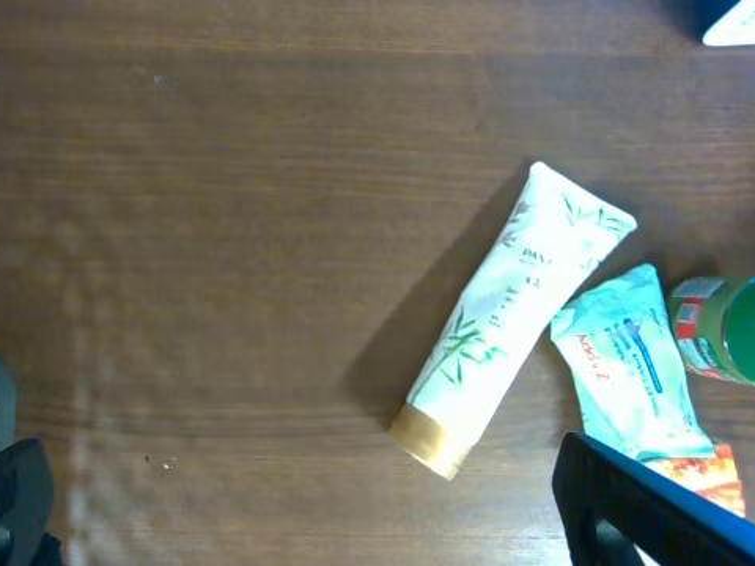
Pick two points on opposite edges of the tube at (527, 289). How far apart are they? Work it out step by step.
Physical span ≈ 20.8 cm
Edge pixels: (425, 462), (586, 192)
Span in pixels = √((586 - 425)² + (462 - 192)²) = 314 px
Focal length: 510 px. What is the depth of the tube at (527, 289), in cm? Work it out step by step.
Depth = focal length · physical span / span in pixels = 510 · 20.8 / 314 = 33.8 cm
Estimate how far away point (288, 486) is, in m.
0.35
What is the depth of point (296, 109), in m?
0.36
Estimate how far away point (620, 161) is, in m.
0.36
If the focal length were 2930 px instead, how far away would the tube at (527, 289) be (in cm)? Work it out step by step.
Depth = focal length · physical span / span in pixels = 2930 · 20.8 / 314 = 194.1 cm
